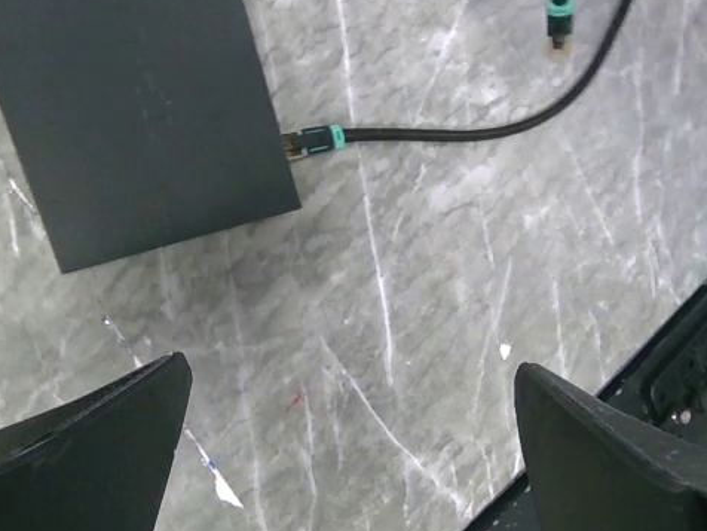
farther item, the spot at pixel (186, 43) vs the spot at pixel (63, 472):
The spot at pixel (186, 43).
the spot at pixel (239, 82) observed depth:
24.6 centimeters.
depth reading for the spot at pixel (55, 278):
23.5 centimeters.
the spot at pixel (23, 57) depth value:
21.0 centimeters.
